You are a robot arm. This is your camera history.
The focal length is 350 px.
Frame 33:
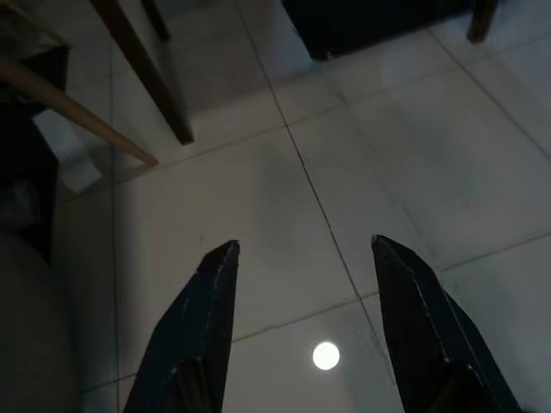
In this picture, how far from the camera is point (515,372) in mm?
636 mm.
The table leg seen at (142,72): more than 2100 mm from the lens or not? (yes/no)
No.
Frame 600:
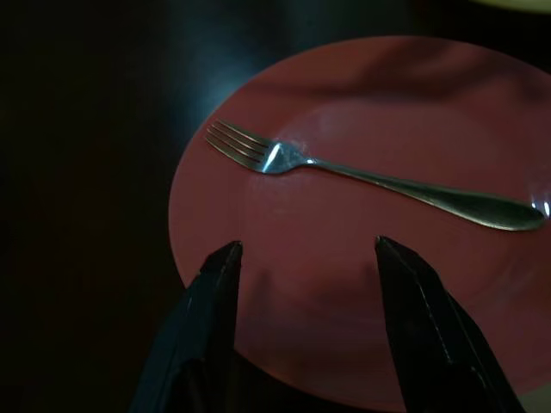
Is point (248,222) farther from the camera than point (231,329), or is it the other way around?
Point (248,222).
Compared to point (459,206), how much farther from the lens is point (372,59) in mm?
54 mm.
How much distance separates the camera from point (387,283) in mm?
96 mm.
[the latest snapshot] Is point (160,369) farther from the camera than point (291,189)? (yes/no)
No.
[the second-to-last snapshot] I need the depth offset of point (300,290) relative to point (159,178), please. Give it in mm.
-222 mm.
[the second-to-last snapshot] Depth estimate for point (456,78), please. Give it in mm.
993 mm.
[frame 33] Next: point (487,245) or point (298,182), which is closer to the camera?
Point (487,245).
